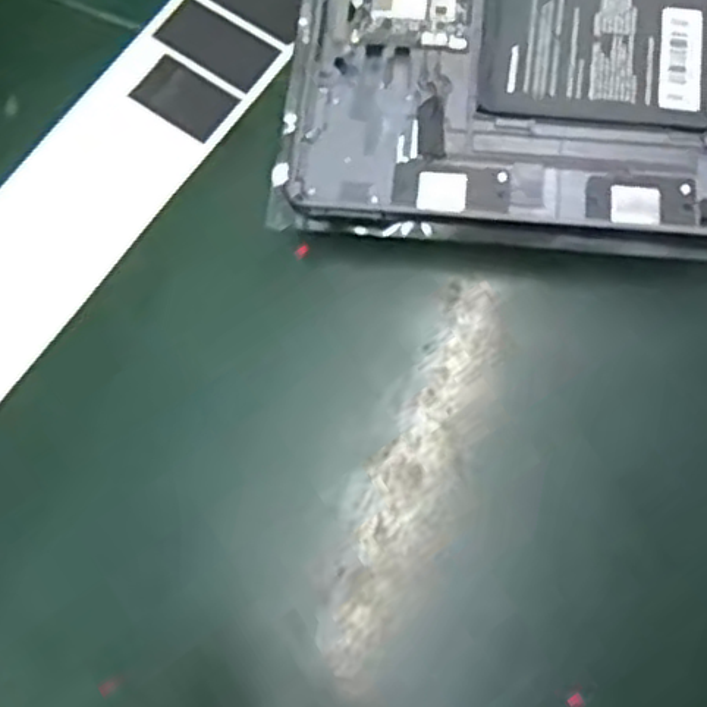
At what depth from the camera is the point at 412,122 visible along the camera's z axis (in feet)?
1.096

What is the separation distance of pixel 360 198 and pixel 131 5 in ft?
0.474

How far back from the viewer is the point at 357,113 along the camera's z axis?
33.7cm

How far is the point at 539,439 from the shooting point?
323 millimetres

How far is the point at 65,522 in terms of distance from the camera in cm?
35.5

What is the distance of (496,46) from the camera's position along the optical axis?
34.0 centimetres

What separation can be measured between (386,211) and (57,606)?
0.580 ft

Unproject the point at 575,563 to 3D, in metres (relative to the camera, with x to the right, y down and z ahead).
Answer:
(0.074, 0.068, 0.315)

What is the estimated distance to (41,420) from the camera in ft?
1.175

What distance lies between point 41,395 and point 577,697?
0.213 metres

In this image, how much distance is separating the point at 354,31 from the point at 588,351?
5.80 inches

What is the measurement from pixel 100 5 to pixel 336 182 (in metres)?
0.144

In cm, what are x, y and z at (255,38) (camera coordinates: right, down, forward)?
(-3.9, -13.0, 37.8)

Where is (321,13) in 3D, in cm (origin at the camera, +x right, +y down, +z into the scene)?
(-1.1, -13.0, 34.9)

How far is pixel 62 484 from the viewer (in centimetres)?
35.6

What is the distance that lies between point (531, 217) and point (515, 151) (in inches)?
1.04

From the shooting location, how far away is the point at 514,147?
1.077 feet

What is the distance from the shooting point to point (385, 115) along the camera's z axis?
0.336 meters
